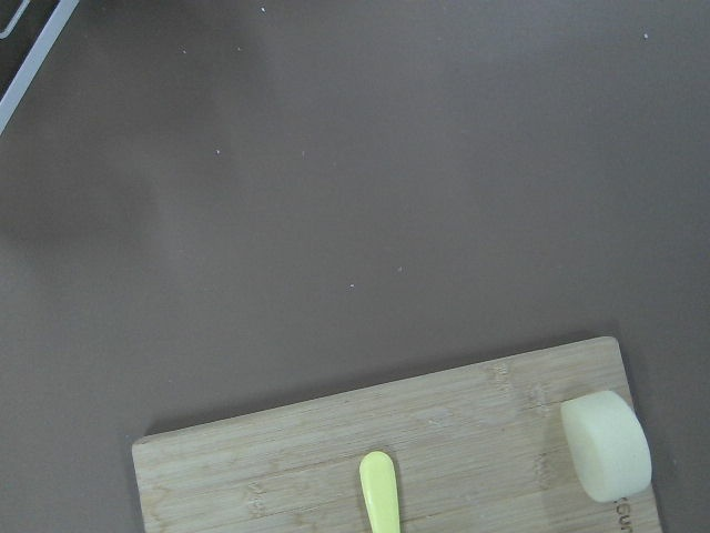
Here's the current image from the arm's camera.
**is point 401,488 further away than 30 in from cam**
No.

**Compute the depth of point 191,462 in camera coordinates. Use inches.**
12.9 in.

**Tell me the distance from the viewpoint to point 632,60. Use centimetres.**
38.4 cm.

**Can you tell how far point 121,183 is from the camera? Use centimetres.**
35.8 cm.

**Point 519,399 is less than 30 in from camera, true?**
Yes.

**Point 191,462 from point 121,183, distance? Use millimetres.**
194 mm.

